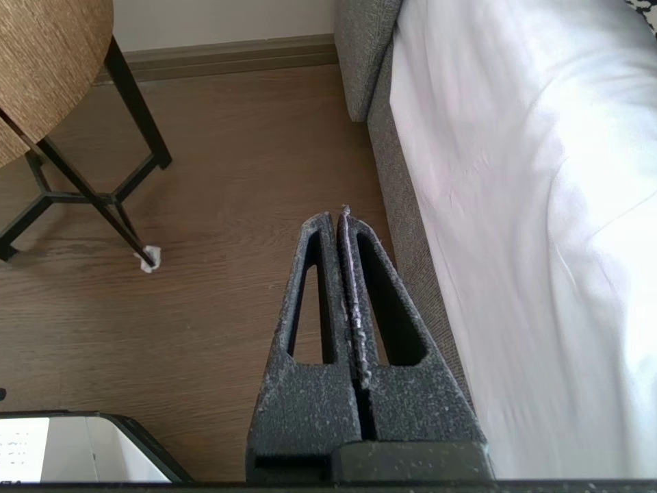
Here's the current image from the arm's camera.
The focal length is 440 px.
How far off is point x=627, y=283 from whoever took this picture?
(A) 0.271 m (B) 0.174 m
(A)
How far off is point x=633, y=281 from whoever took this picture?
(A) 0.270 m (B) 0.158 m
(A)
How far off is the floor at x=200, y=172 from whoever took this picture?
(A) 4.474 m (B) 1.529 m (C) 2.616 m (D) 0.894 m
(D)
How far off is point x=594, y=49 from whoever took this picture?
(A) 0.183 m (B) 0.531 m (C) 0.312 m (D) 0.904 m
(C)
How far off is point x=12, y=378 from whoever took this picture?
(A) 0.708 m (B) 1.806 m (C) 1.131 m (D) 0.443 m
(A)
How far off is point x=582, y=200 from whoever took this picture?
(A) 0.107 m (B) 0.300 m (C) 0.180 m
(B)
